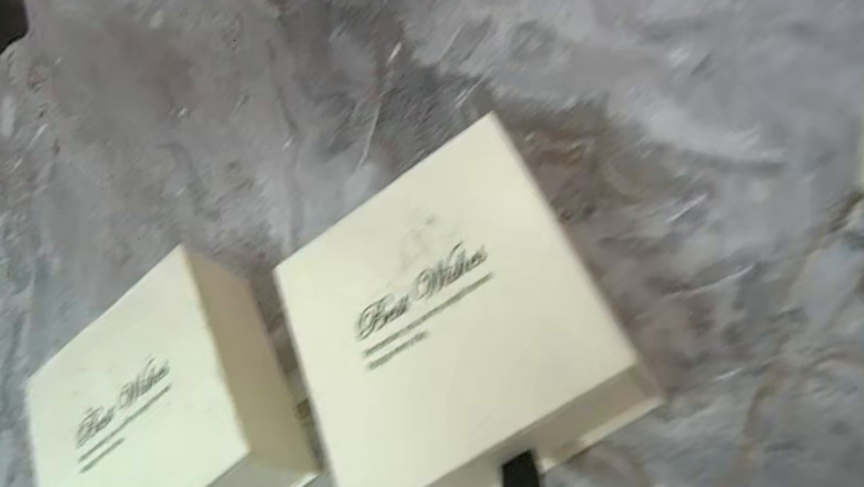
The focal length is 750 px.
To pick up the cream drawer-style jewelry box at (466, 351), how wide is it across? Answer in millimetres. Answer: About 78 mm.
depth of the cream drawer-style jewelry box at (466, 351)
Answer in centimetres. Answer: Approximately 18.8 cm.
